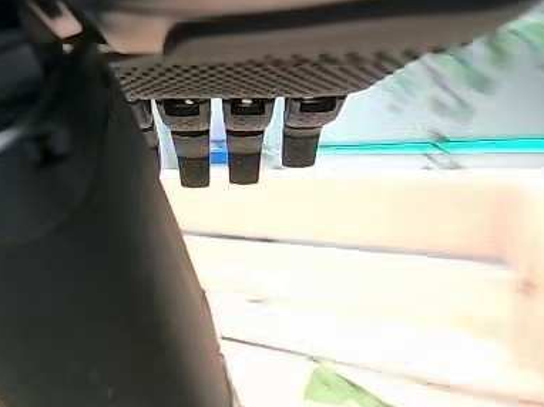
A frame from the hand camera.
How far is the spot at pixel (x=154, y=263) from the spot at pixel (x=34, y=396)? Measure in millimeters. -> Roughly 29 mm.
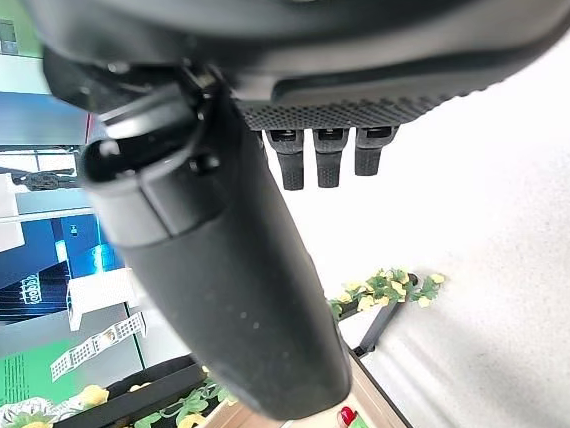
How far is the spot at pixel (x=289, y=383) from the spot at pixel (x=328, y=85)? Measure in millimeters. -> Roughly 76 mm.
